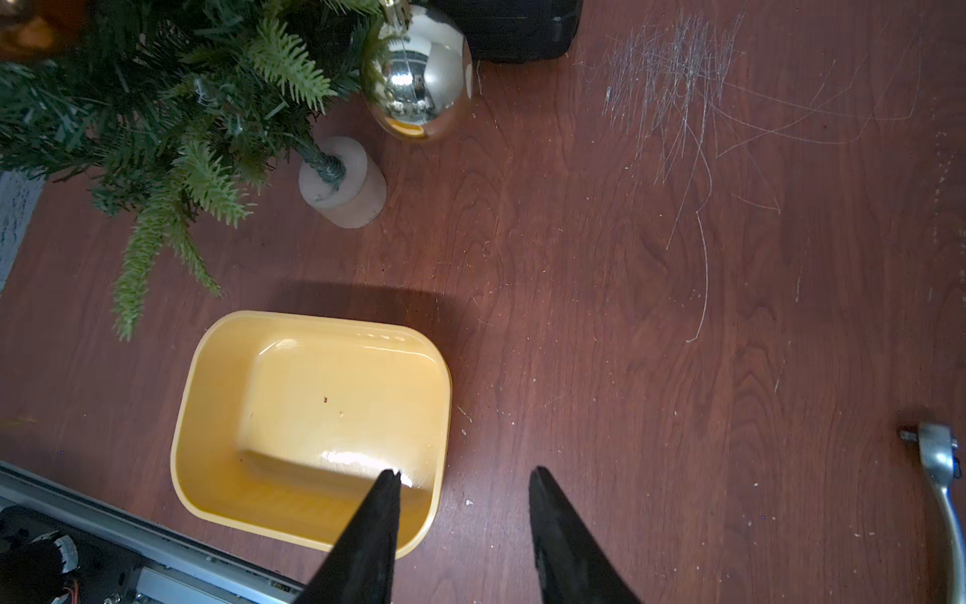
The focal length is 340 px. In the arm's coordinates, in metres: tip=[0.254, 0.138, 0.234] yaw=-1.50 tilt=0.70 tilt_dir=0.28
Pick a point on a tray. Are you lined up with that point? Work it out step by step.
Tray: pixel (313, 398)
Spot straight below the gripper: (510, 413)
Gap right in the image ≈ -0.200 m
Gap up in the image ≈ 0.010 m
Image right, in the arm's axes = (cos(yaw), sin(yaw)) = (cos(-1.50), sin(-1.50)) = (0.071, -0.997)
Image up, in the arm's axes = (-sin(yaw), cos(yaw)) = (0.997, 0.071)
Move = gap right × image right + gap up × image up = -0.200 × (0.071, -0.997) + 0.010 × (0.997, 0.071) = (-0.004, 0.200) m
New position = tip + move = (0.254, 0.138) + (-0.004, 0.200) = (0.250, 0.338) m
Length of the move = √((-0.004)² + 0.200²) = 0.200 m
Lined up (within 0.02 m)? 0.200 ≥ 0.02, so no
